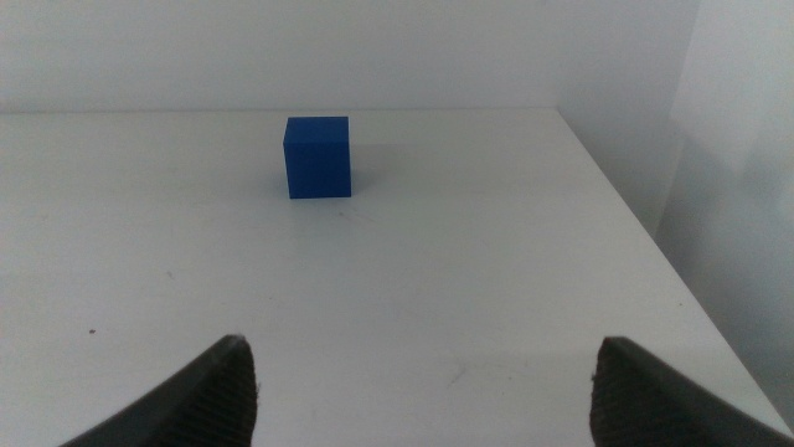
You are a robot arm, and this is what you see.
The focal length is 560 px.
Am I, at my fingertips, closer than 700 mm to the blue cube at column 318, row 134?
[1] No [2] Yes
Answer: [2]
